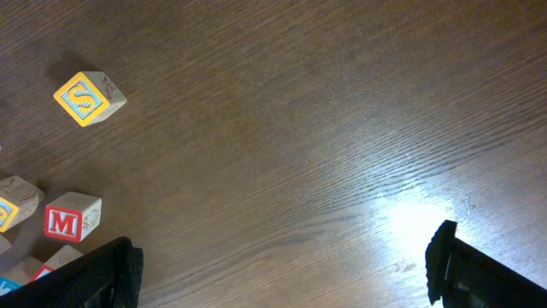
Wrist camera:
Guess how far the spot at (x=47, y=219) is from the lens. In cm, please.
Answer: 23.2
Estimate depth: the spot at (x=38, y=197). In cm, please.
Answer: 24.9
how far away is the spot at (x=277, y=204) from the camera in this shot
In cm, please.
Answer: 27.1
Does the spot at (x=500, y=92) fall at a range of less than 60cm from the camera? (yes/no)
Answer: Yes.
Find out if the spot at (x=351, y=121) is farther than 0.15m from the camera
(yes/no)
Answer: Yes.
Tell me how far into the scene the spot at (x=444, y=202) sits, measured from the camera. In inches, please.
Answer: 11.0
